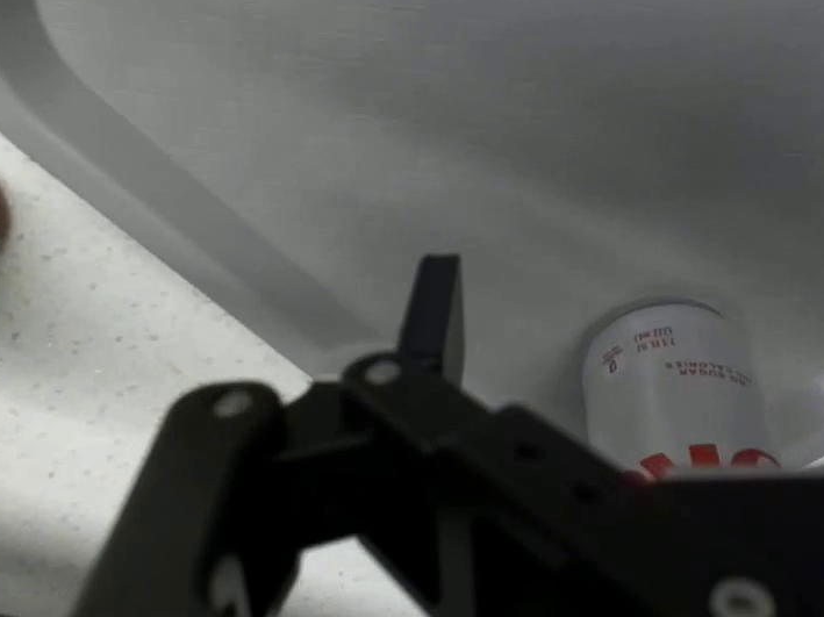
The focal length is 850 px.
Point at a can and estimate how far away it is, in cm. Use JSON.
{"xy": [675, 406], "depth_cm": 23.8}
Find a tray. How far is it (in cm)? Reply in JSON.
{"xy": [639, 37], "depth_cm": 23.1}
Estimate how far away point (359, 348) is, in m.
0.279
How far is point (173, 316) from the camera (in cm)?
28.3
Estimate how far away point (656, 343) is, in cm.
25.9
